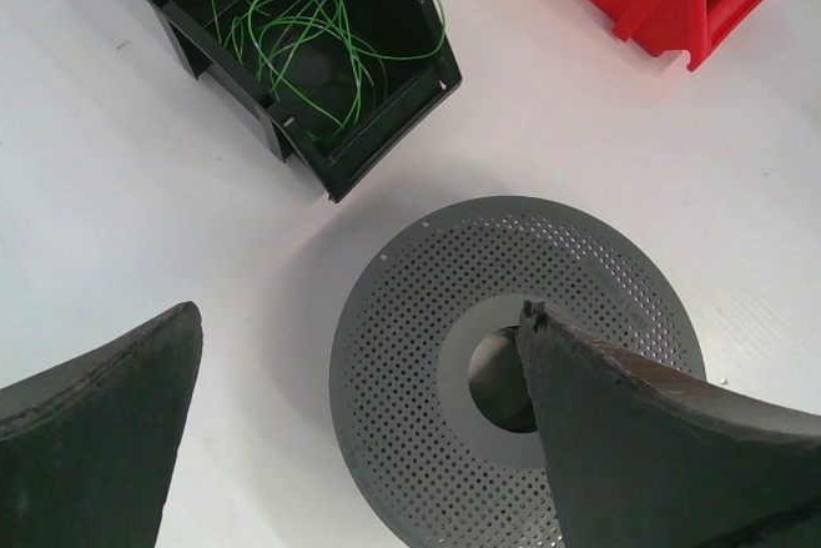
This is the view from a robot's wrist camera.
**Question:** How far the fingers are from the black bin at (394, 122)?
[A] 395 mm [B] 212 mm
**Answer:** B

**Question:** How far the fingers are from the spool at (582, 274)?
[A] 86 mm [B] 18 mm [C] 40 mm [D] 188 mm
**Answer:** D

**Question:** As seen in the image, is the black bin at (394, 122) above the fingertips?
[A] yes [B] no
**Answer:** A

